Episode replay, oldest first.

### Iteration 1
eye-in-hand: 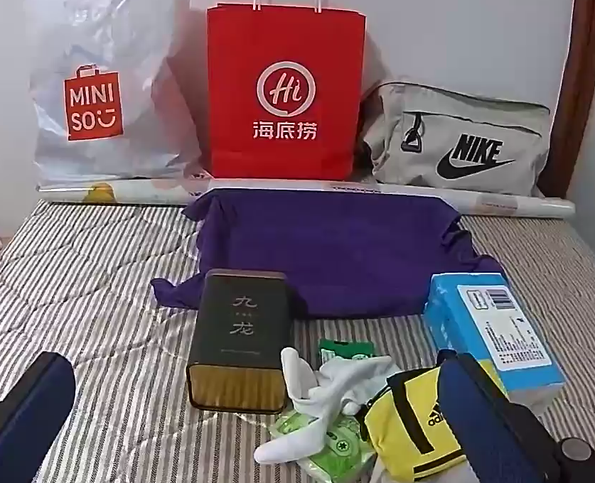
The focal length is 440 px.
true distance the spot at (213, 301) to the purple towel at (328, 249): 21.6 cm

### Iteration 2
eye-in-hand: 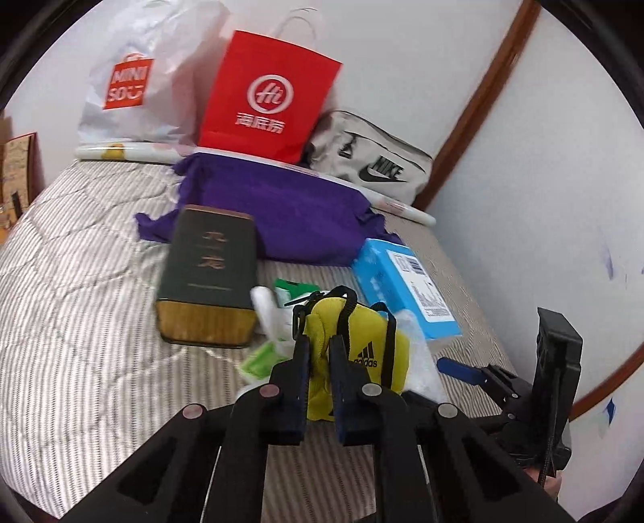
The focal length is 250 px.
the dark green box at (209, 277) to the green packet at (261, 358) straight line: 7.4 cm

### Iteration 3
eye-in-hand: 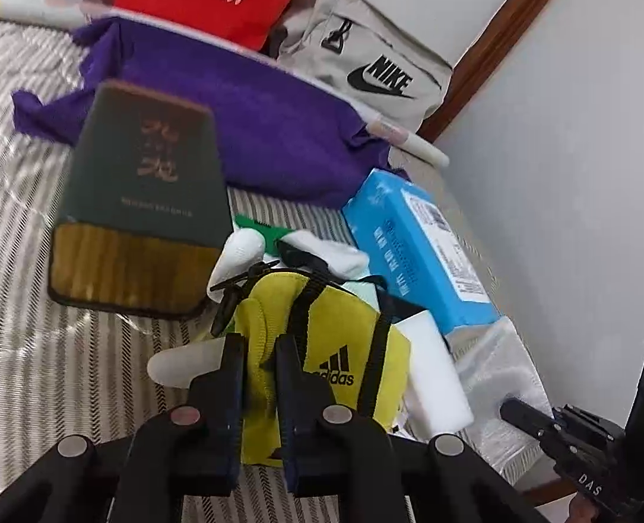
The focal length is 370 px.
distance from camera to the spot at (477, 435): 24.1 cm

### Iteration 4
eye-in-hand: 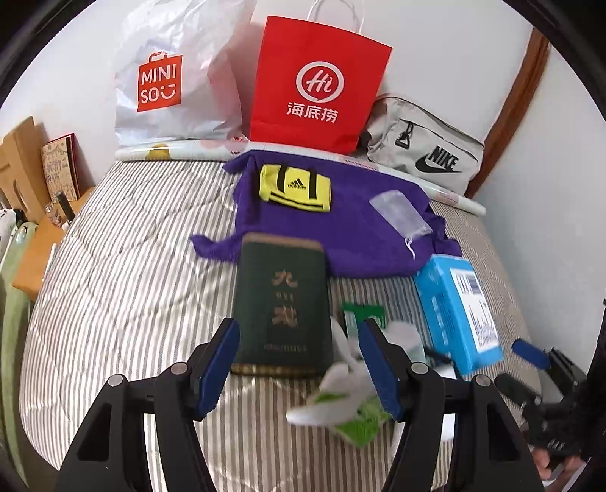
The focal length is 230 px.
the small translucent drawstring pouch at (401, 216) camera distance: 36.5 cm
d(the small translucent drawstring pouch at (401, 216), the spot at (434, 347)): 22.2 cm
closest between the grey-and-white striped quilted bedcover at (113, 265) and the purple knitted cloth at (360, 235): the grey-and-white striped quilted bedcover
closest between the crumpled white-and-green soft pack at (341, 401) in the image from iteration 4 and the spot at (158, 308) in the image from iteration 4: the crumpled white-and-green soft pack at (341, 401) in the image from iteration 4
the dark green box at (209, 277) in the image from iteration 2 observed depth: 16.8 cm
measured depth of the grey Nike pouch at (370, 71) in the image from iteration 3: 51.4 cm
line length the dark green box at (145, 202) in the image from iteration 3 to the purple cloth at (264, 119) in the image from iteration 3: 27.1 cm
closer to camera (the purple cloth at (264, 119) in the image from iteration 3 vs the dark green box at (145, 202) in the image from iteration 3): the dark green box
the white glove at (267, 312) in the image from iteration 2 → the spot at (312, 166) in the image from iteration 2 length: 49.0 cm
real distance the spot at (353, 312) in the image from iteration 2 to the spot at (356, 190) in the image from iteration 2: 42.0 cm
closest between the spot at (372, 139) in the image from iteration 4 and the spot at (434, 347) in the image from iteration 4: the spot at (434, 347) in the image from iteration 4
